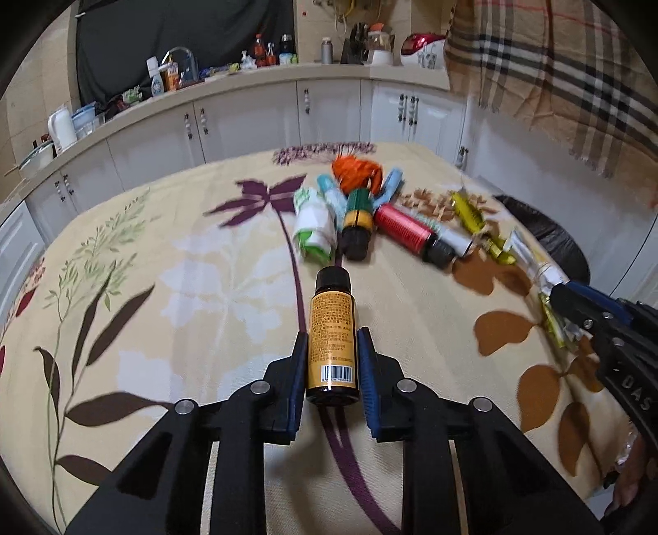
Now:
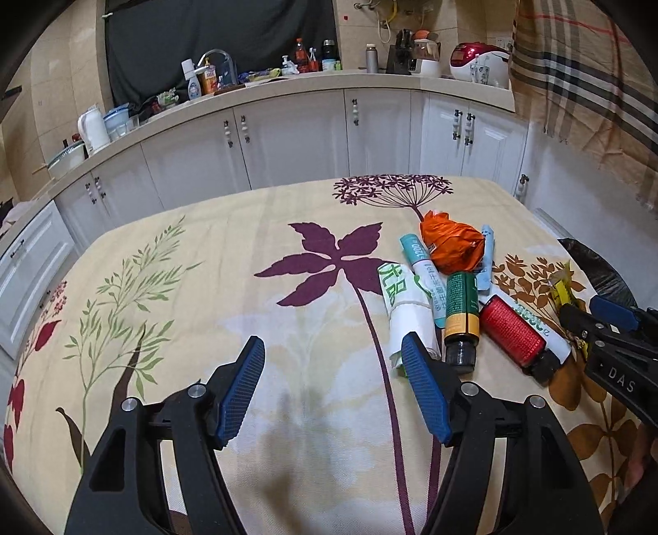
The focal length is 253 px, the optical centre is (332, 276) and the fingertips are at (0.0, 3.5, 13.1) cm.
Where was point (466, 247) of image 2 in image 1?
[366, 176]
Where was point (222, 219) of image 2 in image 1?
[180, 185]
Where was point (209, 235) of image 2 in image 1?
[169, 196]
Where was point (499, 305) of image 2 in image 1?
[390, 209]
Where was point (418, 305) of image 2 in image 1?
[315, 207]
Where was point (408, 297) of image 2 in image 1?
[309, 203]
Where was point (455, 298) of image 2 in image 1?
[350, 203]
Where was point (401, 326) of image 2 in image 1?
[301, 222]
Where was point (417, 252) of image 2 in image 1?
[328, 185]
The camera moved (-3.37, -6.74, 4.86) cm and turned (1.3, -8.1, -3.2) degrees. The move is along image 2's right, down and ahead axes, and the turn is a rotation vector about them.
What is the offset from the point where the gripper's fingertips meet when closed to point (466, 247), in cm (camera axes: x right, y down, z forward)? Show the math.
Same point in image 1: (366, 176)
Lens distortion: too large to triangulate
Estimated depth ~ 17.5 cm
Right of the camera ~ 10.3 cm
Down from the camera ~ -2.2 cm
From the fingertips = (right, down, depth) - fingertips = (10.3, -2.2, 17.5) - (0.0, 3.5, 13.1) = (10.3, -5.7, 4.4) cm
If I closed now, would that point be between the fingertips? no
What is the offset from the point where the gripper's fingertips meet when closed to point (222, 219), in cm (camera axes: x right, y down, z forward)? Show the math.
Same point in image 1: (180, 185)
Lens distortion: too large to triangulate
Estimated depth ~ 29.6 cm
Right of the camera ~ -14.1 cm
Down from the camera ~ -7.3 cm
From the fingertips = (right, down, depth) - fingertips = (-14.1, -7.3, 29.6) - (0.0, 3.5, 13.1) = (-14.1, -10.8, 16.5) cm
If I closed now, would that point be between the fingertips? no
